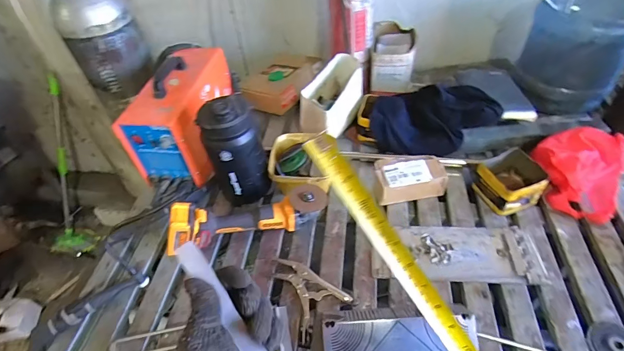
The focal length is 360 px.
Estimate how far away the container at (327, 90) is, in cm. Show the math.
Edges: (337, 54), (337, 138)
Actual size across the view ≈ 24.9 cm
Size in pixels = 138 - 54 = 84 px
Depth = focal length · actual size / size in pixels = 360 · 24.9 / 84 = 106.7 cm
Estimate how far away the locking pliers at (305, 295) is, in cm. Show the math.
Edges: (276, 258), (304, 342)
Actual size across the view ≈ 19.2 cm
Size in pixels = √((304 - 276)² + (342 - 258)²) = 89 px
Depth = focal length · actual size / size in pixels = 360 · 19.2 / 89 = 77.7 cm
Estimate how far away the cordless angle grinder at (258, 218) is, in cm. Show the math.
Edges: (167, 230), (327, 198)
Actual size across the view ≈ 38.1 cm
Size in pixels = √((327 - 167)² + (230 - 198)²) = 163 px
Depth = focal length · actual size / size in pixels = 360 · 38.1 / 163 = 84.1 cm
